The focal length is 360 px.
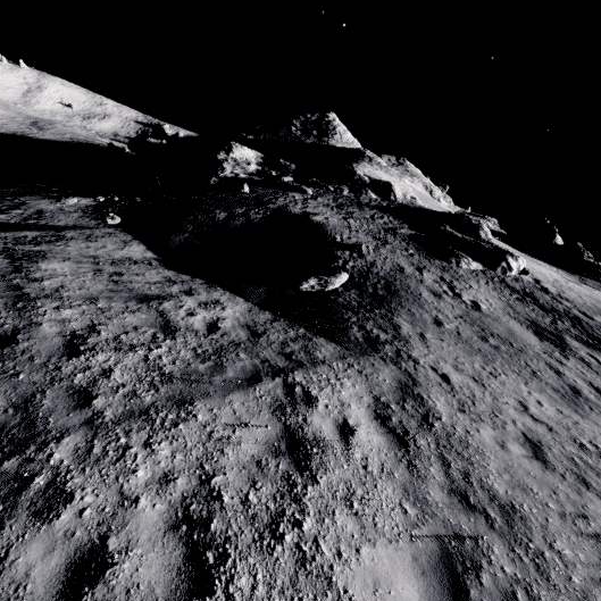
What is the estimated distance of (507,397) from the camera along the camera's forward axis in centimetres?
918

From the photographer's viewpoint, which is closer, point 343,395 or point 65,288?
point 343,395

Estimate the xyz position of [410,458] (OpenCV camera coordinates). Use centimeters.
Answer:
(185, 269, 610)

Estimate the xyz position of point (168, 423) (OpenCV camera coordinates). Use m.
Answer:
(-1.87, 1.74, 4.93)

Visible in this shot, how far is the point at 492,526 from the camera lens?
5238mm

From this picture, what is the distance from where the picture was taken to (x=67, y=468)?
12.8ft

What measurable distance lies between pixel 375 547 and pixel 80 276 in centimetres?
908

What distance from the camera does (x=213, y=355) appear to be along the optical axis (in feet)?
23.9

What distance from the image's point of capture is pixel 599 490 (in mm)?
6647

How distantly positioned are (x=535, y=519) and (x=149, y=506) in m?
5.66

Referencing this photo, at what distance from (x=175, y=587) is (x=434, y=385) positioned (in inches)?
272

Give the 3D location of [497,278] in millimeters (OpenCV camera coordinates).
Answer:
(11134, -1152, 21472)

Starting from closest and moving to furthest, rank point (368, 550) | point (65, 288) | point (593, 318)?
point (368, 550)
point (65, 288)
point (593, 318)

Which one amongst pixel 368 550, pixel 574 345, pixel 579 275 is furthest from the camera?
pixel 579 275

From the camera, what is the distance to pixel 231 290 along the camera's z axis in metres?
12.4

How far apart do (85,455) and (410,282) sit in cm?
1463

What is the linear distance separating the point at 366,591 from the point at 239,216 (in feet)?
63.1

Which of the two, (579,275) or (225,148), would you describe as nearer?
(225,148)

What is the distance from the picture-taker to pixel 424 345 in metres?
10.8

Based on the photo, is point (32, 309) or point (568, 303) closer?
point (32, 309)

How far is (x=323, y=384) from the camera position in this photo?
283 inches

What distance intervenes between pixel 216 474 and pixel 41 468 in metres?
1.97

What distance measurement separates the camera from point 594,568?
198 inches
